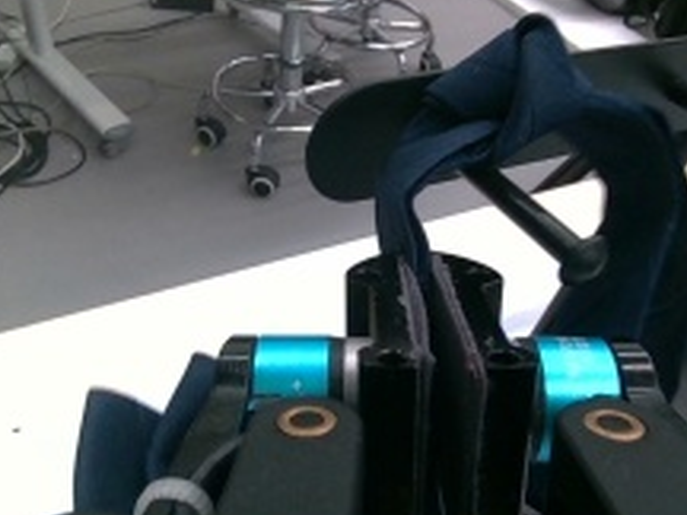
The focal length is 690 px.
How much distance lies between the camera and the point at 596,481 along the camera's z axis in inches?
2.45

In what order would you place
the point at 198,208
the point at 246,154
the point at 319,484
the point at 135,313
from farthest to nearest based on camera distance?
the point at 246,154, the point at 198,208, the point at 135,313, the point at 319,484

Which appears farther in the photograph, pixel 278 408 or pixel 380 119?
pixel 380 119

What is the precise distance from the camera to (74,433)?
0.276 meters

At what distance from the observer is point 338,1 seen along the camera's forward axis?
48.32 inches

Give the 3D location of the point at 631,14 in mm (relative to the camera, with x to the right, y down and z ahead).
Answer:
(961, -811, 2315)

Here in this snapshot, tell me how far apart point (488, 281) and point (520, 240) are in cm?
33.1

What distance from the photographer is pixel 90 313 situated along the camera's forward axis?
0.328 m

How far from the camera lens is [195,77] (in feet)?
5.952

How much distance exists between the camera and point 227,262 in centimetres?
133.1

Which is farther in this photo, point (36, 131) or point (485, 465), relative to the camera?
point (36, 131)

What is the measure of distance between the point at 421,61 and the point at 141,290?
3.456 feet

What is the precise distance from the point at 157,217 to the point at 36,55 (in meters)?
0.621

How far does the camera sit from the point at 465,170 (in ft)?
0.379

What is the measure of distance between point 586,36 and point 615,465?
7.758ft

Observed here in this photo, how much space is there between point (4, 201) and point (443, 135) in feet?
4.770

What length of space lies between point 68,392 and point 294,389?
247mm

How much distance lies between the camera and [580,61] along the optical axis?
12.9 cm

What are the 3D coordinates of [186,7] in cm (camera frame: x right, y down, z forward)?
(-46.8, -74.1, 208.3)

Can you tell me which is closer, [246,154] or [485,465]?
[485,465]

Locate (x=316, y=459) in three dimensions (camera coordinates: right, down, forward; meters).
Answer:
(-0.003, 0.019, 0.066)

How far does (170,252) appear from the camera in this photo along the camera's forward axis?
1335 mm

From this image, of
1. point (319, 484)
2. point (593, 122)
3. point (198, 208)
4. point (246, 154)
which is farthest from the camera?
point (246, 154)
